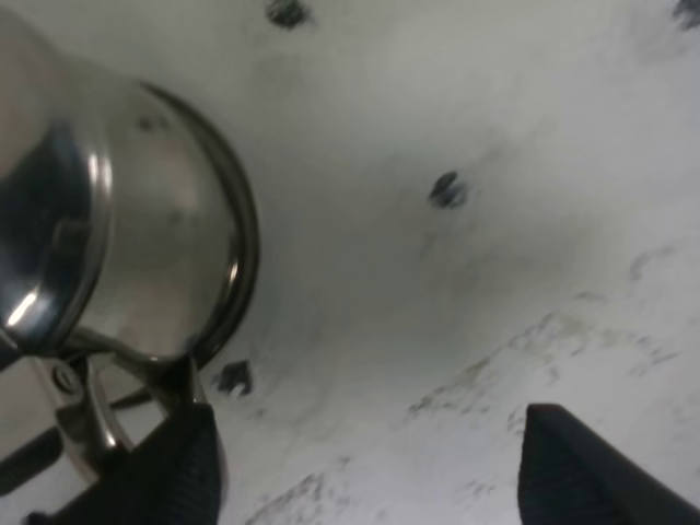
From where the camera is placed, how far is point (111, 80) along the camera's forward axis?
182 mm

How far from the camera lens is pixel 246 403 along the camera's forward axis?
7.43 inches

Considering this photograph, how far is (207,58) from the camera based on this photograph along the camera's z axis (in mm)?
191

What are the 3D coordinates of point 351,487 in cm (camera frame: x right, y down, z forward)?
(0.1, 6.3, 18.6)

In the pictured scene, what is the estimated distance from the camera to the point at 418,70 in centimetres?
18.9

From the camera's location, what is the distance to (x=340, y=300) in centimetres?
18.8

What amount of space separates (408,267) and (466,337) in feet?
0.083

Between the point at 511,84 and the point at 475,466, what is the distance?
10.7cm

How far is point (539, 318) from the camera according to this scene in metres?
0.185

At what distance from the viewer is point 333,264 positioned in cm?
18.9

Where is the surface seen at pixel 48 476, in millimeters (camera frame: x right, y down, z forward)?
(-85, 61, 190)

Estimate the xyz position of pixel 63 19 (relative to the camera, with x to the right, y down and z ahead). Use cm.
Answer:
(-8.2, -6.9, 19.3)

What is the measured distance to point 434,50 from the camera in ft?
0.618

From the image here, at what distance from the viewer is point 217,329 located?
0.187 meters

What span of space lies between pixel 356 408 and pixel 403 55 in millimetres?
101

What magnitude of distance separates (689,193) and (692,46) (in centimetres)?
4.1

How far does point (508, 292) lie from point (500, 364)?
0.066 feet

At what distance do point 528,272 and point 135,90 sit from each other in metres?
0.120
